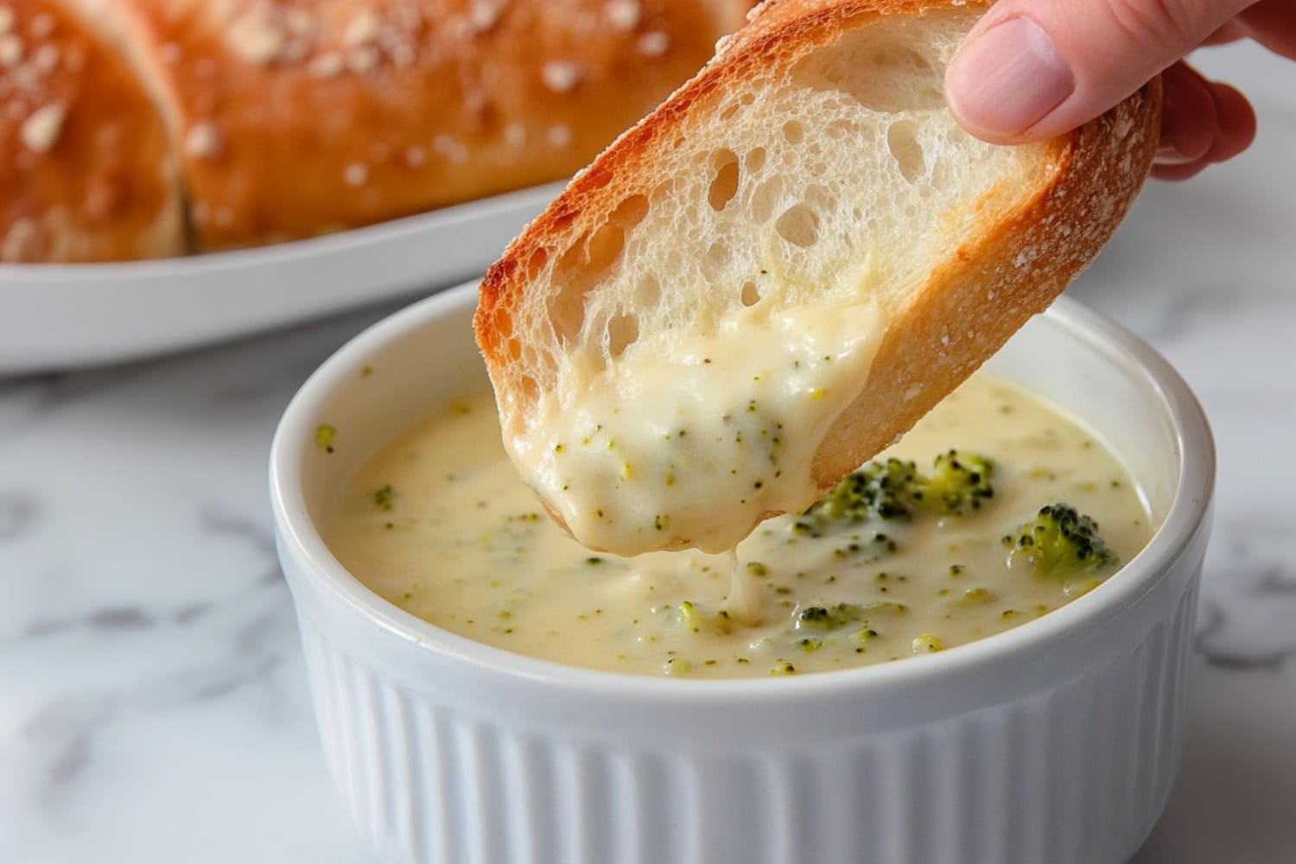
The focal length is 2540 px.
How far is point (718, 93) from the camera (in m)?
0.264
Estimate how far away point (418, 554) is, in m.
0.293
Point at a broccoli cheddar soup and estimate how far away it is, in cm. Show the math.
Pixel: (790, 581)
Edges: (344, 562), (1147, 530)
Size in pixels = √((1147 - 344)² + (562 - 530)²) = 804 px
Actual size ≈ 9.2 cm
Depth = focal length × actual size / size in pixels = 2540 × 9.2 / 804 = 29.1 cm
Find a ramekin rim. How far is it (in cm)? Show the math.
Pixel: (749, 688)
Edges: (282, 539), (1197, 532)
Size in pixels = √((1197 - 282)² + (539 - 532)²) = 915 px
Actual size ≈ 9.5 cm
Depth = focal length × actual size / size in pixels = 2540 × 9.5 / 915 = 26.4 cm
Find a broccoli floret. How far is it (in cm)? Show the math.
Pixel: (909, 488)
Edges: (800, 522), (992, 475)
Size in pixels = √((992 - 800)² + (522 - 475)²) = 198 px
Actual size ≈ 2.3 cm
Depth = focal length × actual size / size in pixels = 2540 × 2.3 / 198 = 29.5 cm
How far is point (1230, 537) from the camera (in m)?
0.345
